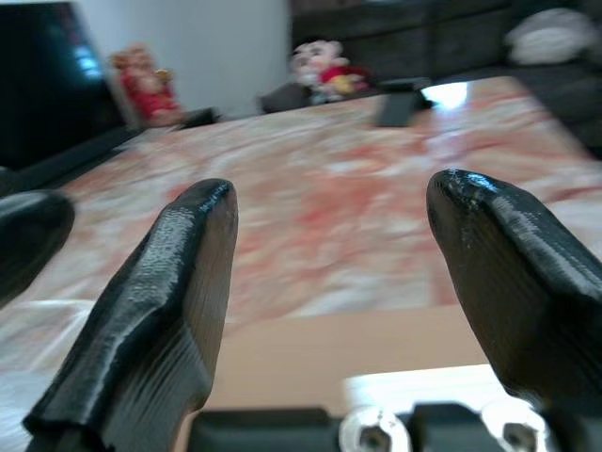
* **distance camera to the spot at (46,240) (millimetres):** 130
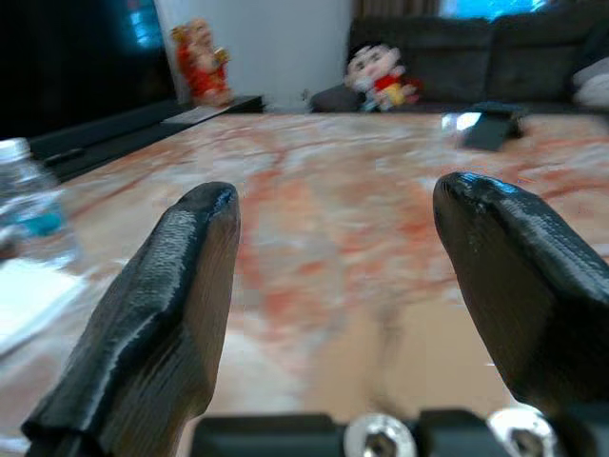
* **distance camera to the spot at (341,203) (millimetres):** 506
